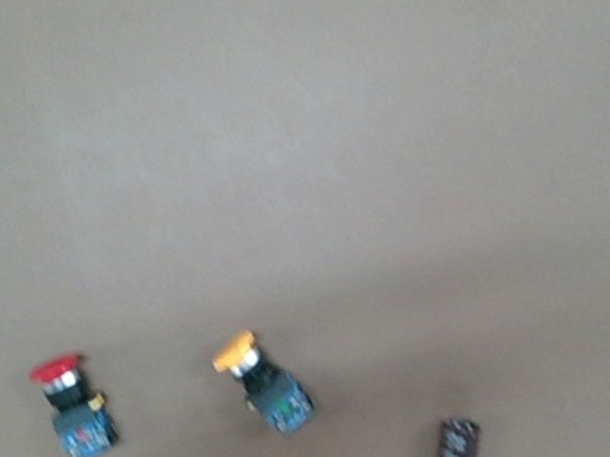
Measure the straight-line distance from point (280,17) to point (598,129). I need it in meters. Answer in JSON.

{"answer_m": 0.261}

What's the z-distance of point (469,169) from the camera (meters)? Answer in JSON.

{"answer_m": 0.550}

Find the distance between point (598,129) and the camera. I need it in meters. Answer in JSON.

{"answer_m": 0.553}

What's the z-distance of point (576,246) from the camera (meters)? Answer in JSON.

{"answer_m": 0.556}

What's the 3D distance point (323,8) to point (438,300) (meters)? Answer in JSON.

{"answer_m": 0.241}

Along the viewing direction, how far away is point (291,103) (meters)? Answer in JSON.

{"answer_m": 0.544}

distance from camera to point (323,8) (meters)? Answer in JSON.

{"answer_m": 0.542}

